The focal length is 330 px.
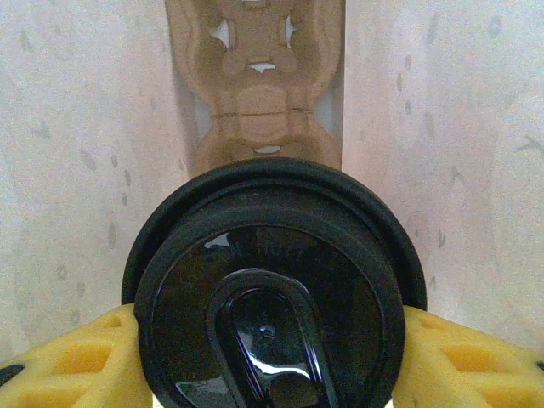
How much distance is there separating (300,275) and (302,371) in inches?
0.91

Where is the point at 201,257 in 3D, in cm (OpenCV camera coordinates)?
(-1.7, 1.3, 7.8)

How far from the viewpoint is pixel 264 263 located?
7.7cm

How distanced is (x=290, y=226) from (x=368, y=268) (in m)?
0.020

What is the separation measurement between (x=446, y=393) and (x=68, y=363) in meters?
0.073

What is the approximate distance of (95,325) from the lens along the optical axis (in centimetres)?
8.0

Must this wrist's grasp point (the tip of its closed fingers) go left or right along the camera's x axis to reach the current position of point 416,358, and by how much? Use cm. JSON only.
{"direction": "right", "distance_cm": 2.9}

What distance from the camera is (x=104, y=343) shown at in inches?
2.77

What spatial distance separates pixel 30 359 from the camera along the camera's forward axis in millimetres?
65

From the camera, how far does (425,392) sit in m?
0.064

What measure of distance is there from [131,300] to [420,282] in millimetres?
82

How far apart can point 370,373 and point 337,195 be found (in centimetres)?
4.3

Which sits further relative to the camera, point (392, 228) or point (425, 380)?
point (392, 228)

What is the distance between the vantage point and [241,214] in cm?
7.5

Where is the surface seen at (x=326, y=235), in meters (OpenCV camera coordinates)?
(0.012, 0.008, 0.075)

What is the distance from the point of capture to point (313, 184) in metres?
0.088

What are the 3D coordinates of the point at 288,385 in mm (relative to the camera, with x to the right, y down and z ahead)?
(3, 44, 79)

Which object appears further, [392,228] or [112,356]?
[392,228]

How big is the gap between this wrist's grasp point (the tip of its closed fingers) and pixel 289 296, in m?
0.021

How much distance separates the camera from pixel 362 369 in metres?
0.076

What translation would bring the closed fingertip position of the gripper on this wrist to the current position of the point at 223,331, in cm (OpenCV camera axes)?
(-1.3, -0.5, -1.5)

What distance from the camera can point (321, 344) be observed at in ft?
0.252
